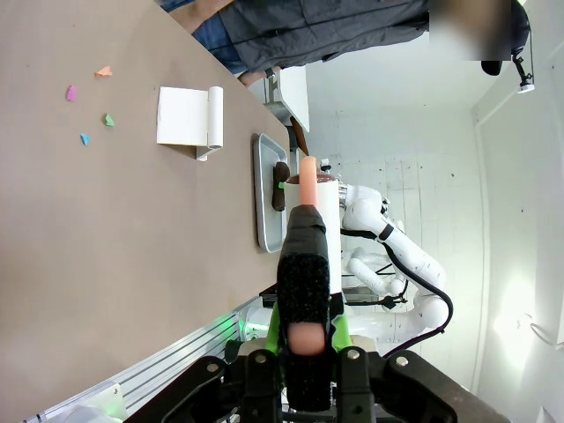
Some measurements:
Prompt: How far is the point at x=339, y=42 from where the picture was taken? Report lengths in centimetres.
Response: That's 76.6 centimetres.

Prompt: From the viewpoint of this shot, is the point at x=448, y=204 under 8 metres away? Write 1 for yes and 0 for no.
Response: 1

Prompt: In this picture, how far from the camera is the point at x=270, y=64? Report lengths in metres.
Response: Looks like 0.837 metres.

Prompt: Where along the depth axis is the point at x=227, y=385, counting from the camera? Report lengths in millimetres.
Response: Somewhere near 90 millimetres.

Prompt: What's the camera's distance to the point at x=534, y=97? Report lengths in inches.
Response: Roughly 72.7 inches.

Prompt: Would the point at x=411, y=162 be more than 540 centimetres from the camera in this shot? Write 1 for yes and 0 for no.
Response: 0

